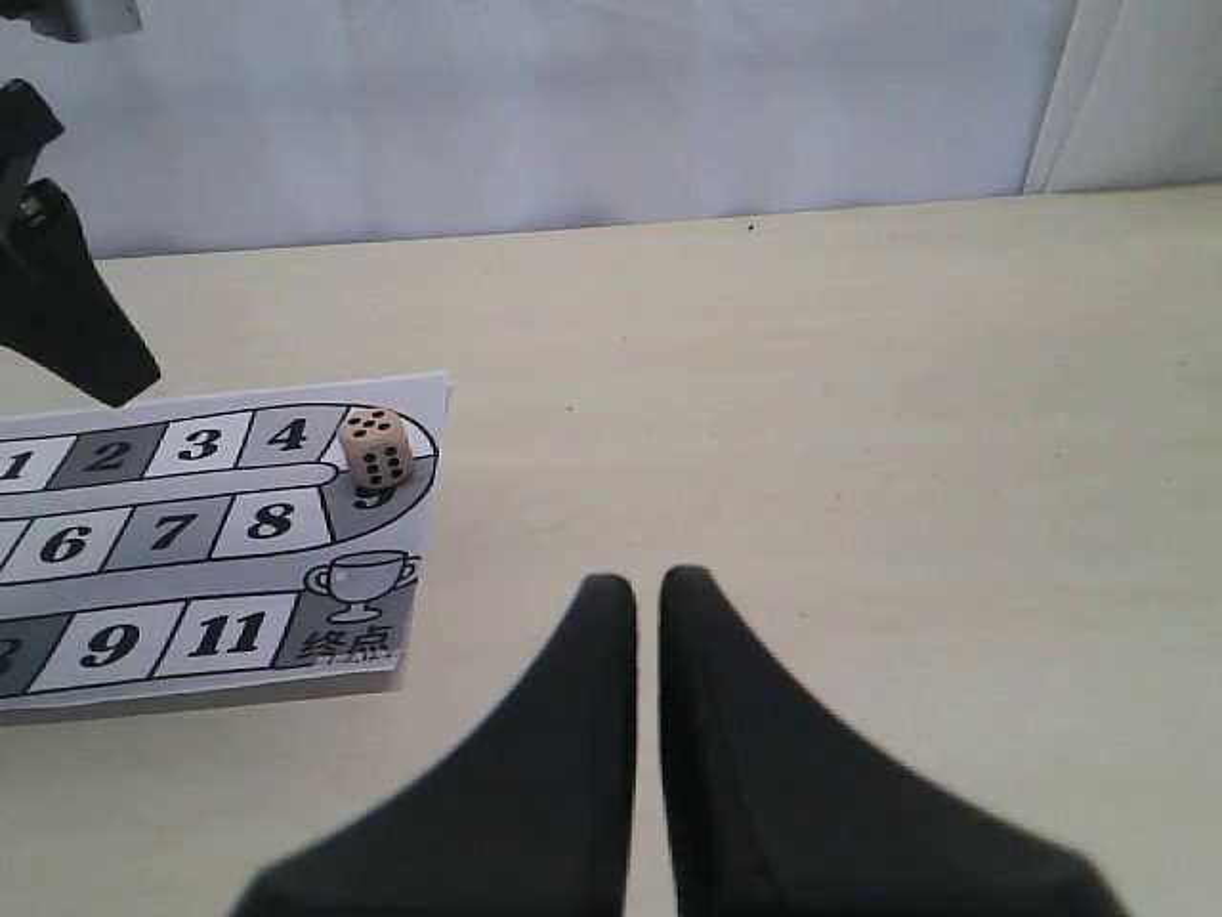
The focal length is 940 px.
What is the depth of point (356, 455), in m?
0.429
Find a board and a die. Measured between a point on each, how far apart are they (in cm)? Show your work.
Board: pixel (115, 669), depth ≈ 36.4 cm
Die: pixel (377, 446), depth ≈ 43.0 cm
Offset in the image plane ≈ 11.8 cm
Depth offset = 43.0 − 36.4 = 6.6 cm
Total distance = √(offset in the image plane² + depth offset²) = √(11.8² + 6.6²) = 13.5 cm
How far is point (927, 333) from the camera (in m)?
0.530
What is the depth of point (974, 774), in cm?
30.4
